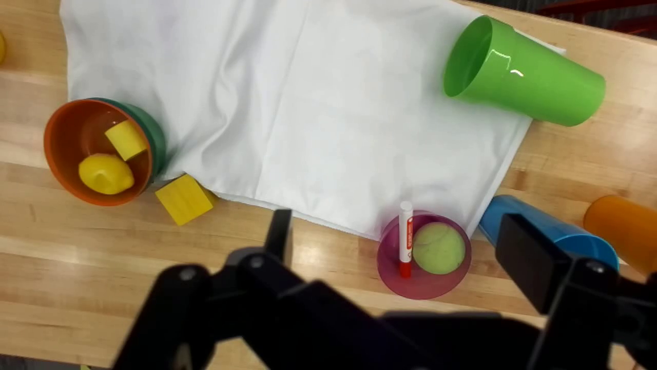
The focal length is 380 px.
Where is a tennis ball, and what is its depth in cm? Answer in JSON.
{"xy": [439, 248], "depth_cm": 46.1}
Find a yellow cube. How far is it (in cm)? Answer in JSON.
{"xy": [185, 200], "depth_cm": 45.4}
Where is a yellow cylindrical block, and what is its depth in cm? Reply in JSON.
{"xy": [127, 140], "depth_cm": 41.5}
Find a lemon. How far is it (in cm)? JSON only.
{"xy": [106, 173], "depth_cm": 42.5}
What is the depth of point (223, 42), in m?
0.436
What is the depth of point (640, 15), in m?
1.371
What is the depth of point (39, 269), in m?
0.529
